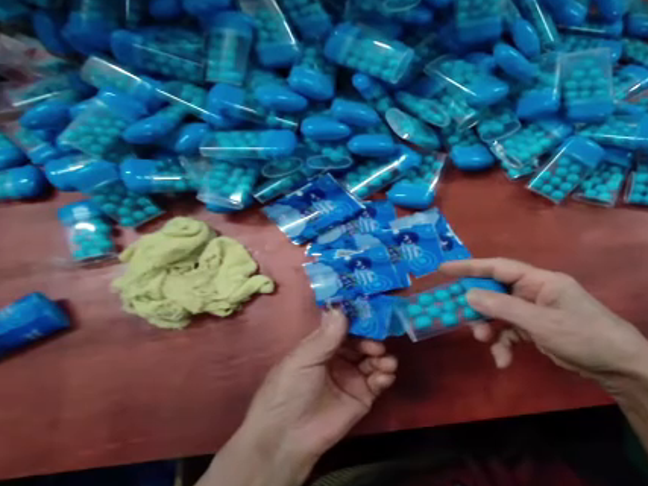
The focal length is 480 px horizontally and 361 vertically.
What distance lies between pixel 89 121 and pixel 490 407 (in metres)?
0.421

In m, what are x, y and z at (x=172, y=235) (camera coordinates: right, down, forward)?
(-0.114, -0.008, 0.408)

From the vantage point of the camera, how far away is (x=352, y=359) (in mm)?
332

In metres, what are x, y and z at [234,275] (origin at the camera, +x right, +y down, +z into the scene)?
(-0.065, 0.034, 0.390)

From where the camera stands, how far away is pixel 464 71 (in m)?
0.381

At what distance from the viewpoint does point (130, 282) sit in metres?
0.389

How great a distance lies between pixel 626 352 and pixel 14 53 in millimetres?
621

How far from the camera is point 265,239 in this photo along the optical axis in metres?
0.415

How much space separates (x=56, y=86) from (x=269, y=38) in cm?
21.7

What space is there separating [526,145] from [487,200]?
6.7cm

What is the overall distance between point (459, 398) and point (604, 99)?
1.074 feet

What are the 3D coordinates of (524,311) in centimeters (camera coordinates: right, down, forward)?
(11.2, 5.1, 25.0)

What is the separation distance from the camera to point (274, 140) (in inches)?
15.30

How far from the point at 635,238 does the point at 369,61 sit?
0.935ft

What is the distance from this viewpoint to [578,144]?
360 millimetres

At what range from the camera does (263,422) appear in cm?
28.1

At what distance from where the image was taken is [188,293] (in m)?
0.385

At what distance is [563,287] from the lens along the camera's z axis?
244mm
